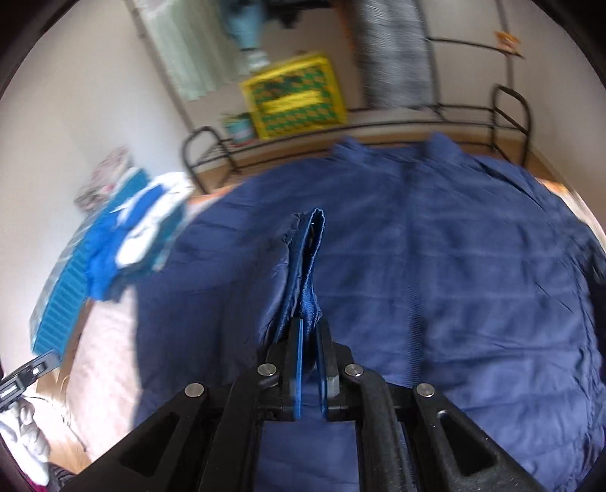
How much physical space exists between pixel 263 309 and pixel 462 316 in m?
0.15

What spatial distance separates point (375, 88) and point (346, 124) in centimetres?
23.4

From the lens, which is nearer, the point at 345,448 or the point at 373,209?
the point at 345,448

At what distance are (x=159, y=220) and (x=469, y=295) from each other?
48.6 centimetres

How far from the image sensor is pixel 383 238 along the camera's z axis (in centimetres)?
22.3

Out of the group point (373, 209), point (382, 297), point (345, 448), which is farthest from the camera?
point (373, 209)

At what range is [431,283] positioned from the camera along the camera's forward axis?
178 mm

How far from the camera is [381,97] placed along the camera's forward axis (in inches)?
19.78

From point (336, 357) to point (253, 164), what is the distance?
1.34 m

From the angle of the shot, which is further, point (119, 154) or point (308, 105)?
point (119, 154)

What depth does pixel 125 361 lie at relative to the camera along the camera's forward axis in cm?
28.3

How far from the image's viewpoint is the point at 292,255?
136 mm

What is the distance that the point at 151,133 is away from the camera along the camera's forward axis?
1.32 metres

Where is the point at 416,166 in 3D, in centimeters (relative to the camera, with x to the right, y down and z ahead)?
(17.1, -14.9, 30.3)

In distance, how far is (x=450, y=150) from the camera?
0.29m

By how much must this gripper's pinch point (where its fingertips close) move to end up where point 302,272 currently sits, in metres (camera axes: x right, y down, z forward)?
(-0.003, -0.032, 0.003)

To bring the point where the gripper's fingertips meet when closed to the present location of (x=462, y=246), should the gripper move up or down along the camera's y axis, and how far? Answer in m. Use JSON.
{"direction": "up", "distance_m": 0.055}

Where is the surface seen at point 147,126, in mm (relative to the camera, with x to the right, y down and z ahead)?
(-1216, -1068, 1264)

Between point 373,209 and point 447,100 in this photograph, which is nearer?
point 373,209

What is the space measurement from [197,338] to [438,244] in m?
0.27

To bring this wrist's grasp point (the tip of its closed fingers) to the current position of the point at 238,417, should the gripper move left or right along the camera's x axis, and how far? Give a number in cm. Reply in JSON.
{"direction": "left", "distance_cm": 2.0}

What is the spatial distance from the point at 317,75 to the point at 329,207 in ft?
2.05

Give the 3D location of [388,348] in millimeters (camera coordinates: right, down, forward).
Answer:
(64, 64, 162)

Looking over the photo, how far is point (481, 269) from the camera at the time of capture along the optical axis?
0.17 metres

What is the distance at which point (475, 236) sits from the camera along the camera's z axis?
192mm

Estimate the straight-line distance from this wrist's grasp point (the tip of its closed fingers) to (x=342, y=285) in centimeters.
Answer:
8.4

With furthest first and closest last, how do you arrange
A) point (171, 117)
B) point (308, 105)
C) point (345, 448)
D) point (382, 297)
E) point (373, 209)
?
1. point (171, 117)
2. point (308, 105)
3. point (373, 209)
4. point (382, 297)
5. point (345, 448)
